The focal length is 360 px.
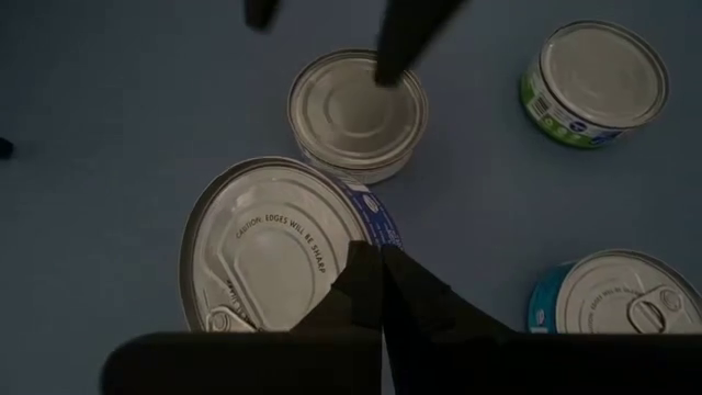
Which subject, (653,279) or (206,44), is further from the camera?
(206,44)

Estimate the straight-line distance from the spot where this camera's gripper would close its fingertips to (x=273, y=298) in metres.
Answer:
0.04

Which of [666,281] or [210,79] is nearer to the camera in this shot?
[666,281]

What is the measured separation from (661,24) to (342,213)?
345mm

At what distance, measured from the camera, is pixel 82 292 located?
0.681 ft

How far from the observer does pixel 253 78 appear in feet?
0.85

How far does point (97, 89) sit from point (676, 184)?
0.41 metres

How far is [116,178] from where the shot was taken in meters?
0.23

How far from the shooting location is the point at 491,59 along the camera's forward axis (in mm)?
273

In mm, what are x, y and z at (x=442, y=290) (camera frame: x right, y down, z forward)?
(19, 19, 75)

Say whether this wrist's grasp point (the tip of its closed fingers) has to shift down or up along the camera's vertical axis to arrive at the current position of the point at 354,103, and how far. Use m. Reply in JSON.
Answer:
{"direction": "up", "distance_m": 0.079}

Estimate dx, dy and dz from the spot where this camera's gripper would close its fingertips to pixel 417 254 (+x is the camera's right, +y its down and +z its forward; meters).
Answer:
(0.030, 0.014, 0.114)

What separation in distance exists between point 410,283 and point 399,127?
0.494 ft

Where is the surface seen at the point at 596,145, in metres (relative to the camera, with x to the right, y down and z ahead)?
(0.167, -0.038, 0.242)

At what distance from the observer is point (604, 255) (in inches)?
7.81

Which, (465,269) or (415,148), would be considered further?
(415,148)

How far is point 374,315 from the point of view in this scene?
0.212 ft

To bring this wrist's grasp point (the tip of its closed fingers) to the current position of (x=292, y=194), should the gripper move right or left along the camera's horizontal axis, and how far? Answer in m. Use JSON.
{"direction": "left", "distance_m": 0.031}

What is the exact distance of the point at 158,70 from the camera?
0.846 ft

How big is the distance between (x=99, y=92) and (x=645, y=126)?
398 millimetres

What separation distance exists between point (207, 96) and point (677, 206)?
33.6 cm

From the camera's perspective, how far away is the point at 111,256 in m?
0.21

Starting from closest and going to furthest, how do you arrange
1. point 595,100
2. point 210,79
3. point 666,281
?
point 666,281 → point 595,100 → point 210,79

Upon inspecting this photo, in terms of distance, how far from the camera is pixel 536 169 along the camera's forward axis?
245 millimetres

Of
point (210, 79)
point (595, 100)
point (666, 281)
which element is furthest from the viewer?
point (210, 79)

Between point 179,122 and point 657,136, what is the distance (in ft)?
1.13

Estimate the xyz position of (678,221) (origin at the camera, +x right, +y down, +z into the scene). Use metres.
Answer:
(0.219, 0.014, 0.237)
